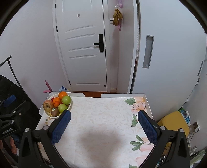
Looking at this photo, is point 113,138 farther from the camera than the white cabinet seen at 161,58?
No.
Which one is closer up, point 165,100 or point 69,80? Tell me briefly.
I'd say point 165,100.
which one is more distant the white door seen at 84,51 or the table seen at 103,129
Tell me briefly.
The white door is farther.
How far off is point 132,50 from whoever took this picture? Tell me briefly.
37.4 centimetres or so.
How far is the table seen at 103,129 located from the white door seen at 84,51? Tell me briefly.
About 112.0 centimetres apart.
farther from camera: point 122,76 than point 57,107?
Yes.
